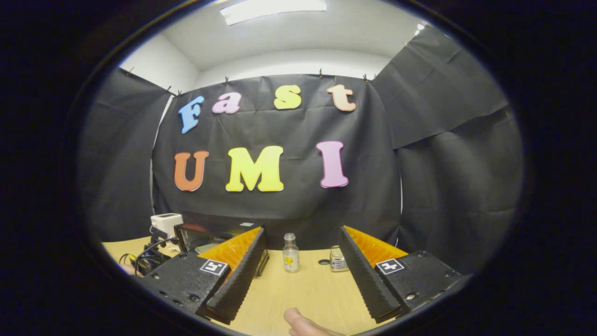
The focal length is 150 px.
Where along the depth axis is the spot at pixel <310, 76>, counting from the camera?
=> 98.6cm
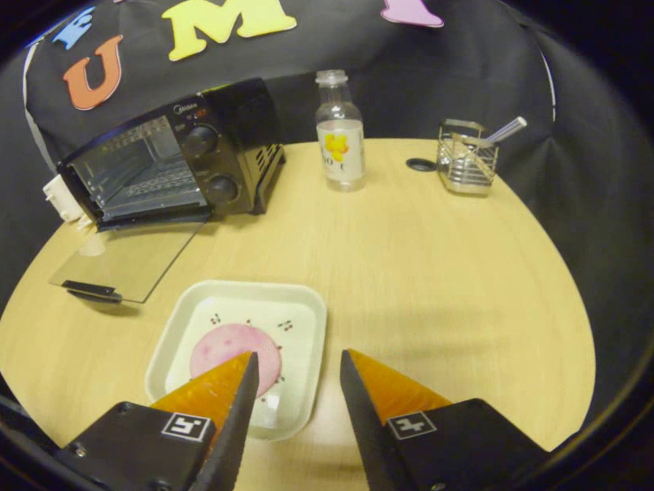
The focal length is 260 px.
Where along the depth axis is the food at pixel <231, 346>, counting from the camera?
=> 17.9cm
